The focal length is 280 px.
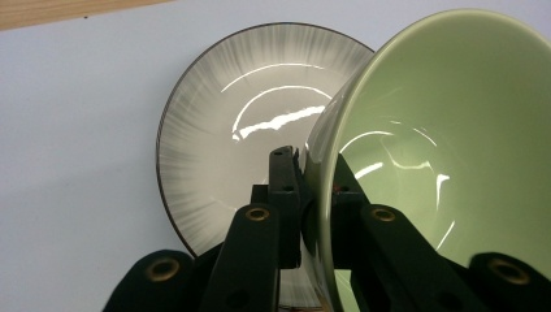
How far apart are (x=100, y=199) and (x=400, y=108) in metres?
0.17

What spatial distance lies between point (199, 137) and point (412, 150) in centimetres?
12.4

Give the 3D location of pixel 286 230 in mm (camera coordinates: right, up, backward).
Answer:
(3, -20, -76)

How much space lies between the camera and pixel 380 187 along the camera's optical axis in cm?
13.4

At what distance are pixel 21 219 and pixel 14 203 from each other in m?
0.01

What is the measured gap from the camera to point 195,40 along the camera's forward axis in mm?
212

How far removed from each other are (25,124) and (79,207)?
0.06 m

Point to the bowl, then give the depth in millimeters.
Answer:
(441,150), 130 millimeters

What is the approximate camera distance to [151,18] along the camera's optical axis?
8.22 inches

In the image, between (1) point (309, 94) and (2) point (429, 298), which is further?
(1) point (309, 94)

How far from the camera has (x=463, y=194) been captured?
0.13m

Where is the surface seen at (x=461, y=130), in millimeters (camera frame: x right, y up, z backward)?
(81, 11, -121)

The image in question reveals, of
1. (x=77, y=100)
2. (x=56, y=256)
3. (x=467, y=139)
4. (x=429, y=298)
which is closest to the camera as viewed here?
(x=429, y=298)

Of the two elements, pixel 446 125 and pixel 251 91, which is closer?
pixel 446 125

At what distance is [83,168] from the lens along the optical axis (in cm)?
17.3

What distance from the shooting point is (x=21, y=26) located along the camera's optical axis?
18.7 centimetres

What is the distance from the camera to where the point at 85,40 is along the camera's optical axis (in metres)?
0.19

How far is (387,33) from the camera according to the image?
259mm

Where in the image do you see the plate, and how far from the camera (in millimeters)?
(221, 130), 189 millimeters
